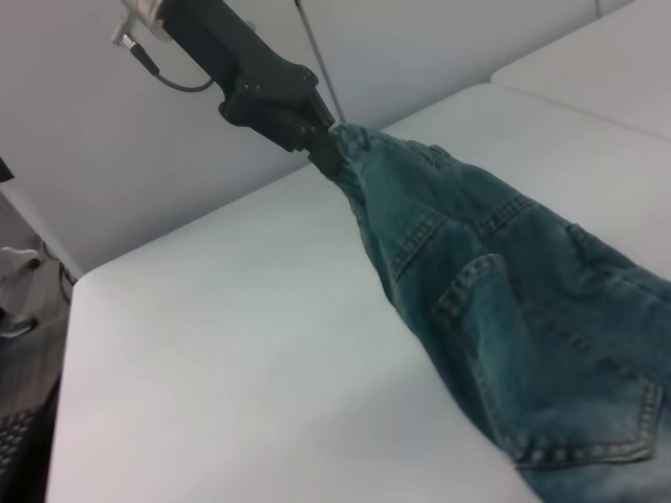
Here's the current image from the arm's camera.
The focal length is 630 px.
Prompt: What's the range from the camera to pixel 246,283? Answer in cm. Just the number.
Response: 64.1

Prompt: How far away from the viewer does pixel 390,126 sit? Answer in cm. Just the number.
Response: 85.4

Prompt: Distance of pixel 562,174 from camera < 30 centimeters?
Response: no

